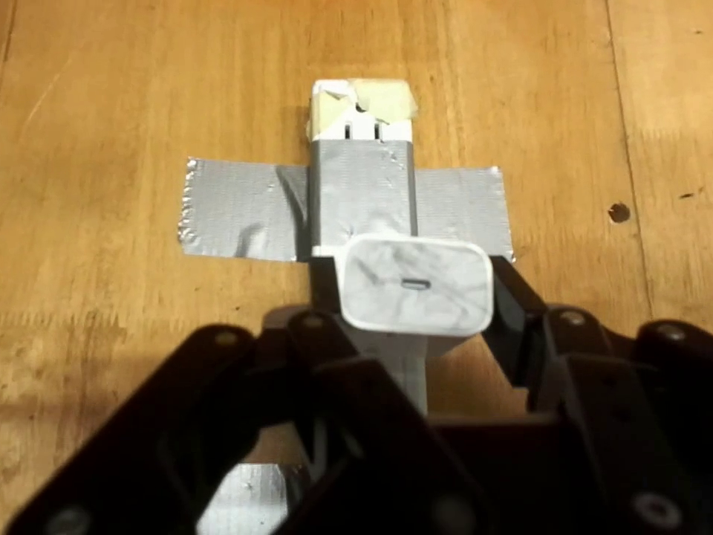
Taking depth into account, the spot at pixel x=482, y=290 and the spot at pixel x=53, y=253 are 200 mm apart.
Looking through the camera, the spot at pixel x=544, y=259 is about 263 mm away.
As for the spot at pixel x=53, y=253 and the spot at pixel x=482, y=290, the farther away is the spot at pixel x=53, y=253.
